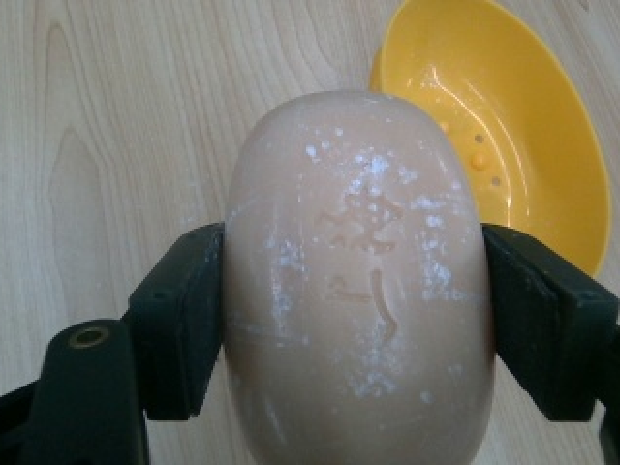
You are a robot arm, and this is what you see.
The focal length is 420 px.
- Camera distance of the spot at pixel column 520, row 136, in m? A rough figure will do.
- About 0.18 m
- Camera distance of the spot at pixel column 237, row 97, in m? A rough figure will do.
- About 0.21 m
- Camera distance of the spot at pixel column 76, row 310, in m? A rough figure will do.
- About 0.18 m
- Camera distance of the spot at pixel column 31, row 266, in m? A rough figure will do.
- About 0.18 m
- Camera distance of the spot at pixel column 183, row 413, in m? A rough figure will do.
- About 0.07 m
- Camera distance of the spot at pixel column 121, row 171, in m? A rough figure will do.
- About 0.20 m
